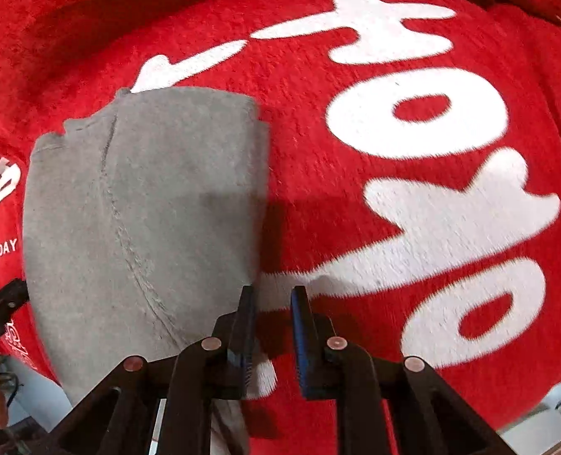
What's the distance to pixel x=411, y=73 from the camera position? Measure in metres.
I'd say 0.138 metres.
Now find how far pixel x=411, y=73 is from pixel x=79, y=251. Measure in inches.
My estimate is 10.2 inches.
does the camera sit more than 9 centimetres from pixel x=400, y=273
Yes
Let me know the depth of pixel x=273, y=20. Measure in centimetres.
Looks like 16.6 centimetres.
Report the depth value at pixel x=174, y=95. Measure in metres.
Pixel x=174, y=95 sits about 0.138 metres away.
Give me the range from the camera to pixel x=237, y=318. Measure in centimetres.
That's 9.4 centimetres.
